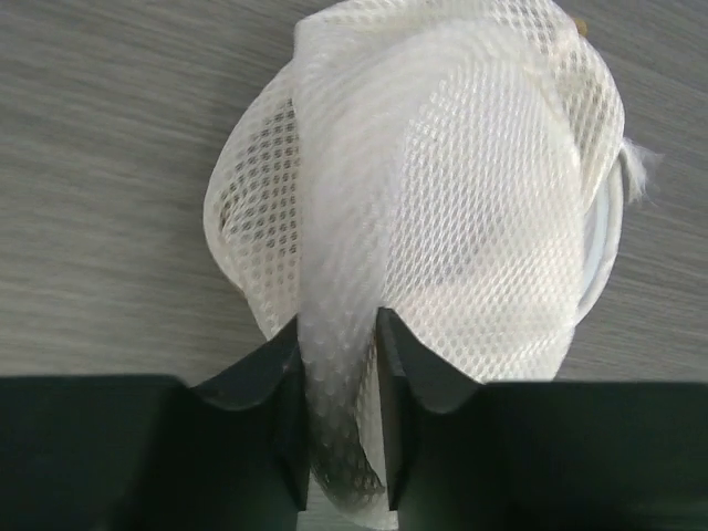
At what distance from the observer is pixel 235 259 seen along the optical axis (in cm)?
16.0

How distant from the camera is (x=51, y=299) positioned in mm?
152

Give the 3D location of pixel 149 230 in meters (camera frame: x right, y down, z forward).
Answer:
(-0.076, -0.013, 0.159)

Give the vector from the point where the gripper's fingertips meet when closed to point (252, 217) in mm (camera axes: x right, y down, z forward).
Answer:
(-35, -36, 10)

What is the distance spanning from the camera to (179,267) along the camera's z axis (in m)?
0.16

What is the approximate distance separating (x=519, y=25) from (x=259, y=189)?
0.12 m

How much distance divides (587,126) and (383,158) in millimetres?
113

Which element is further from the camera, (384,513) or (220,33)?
(220,33)

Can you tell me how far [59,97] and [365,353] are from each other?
0.451 feet

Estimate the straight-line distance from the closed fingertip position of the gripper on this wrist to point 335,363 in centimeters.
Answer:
3.5

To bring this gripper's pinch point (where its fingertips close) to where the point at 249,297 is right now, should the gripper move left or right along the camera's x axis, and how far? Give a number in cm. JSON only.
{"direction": "left", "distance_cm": 3.6}

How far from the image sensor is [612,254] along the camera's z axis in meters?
0.21

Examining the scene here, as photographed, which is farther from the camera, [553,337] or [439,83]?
[553,337]

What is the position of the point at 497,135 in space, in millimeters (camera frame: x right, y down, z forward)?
(53, -49, 162)

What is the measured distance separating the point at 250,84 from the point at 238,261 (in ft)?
0.23

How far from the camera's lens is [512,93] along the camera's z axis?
0.16 meters

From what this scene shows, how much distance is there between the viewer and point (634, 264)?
0.22m

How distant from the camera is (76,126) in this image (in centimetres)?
15.1

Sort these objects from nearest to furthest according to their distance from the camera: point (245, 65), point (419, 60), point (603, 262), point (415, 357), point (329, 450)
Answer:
point (415, 357), point (329, 450), point (419, 60), point (245, 65), point (603, 262)

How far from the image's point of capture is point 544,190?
0.567 feet

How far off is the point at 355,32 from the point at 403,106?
0.04 m

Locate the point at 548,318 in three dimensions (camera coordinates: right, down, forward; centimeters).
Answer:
(7.9, 2.2, 17.7)

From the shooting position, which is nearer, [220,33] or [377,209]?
[377,209]

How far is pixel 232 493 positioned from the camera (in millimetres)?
58

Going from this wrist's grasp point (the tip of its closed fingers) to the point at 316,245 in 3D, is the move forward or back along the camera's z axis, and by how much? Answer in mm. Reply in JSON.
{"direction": "back", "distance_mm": 30}

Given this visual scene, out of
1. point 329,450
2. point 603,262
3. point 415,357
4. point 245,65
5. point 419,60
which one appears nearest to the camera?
point 415,357

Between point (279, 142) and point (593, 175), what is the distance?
0.14m
